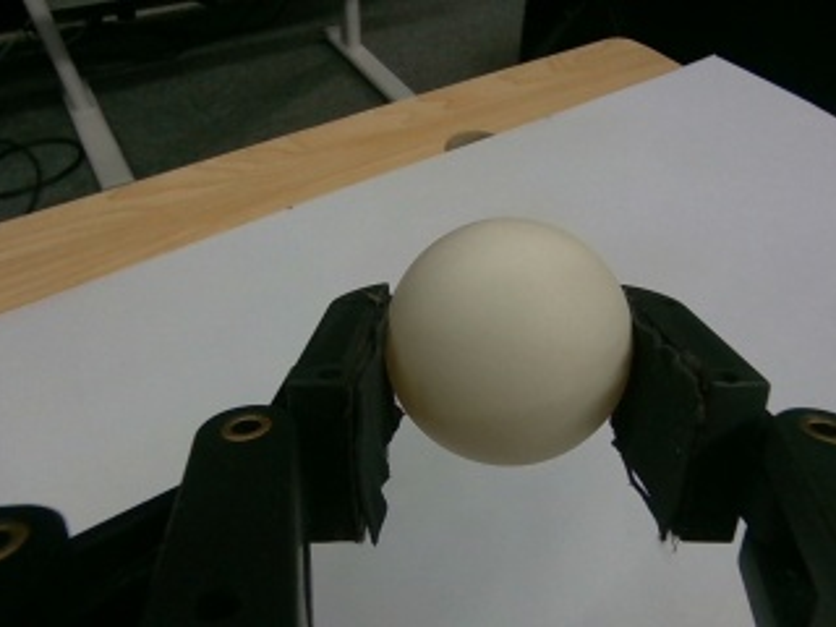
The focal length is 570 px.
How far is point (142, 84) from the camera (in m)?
1.522
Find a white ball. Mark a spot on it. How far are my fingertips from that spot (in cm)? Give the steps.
Where the fingertips would meet: at (497, 351), depth ≈ 11.4 cm
White ball: at (508, 314), depth ≈ 8.5 cm
Forward = object depth − fingertip depth = 8.5 − 11.4 = -2.9 cm
Right of the fingertips ≈ -0.1 cm
Down from the fingertips ≈ -0.7 cm
Straight-line distance = √(forward² + right² + down²) = √((-2.9)² + (-0.1)² + (-0.7)²) = 3.0 cm
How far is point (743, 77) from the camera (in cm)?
46.7
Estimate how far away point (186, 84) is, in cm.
153.9
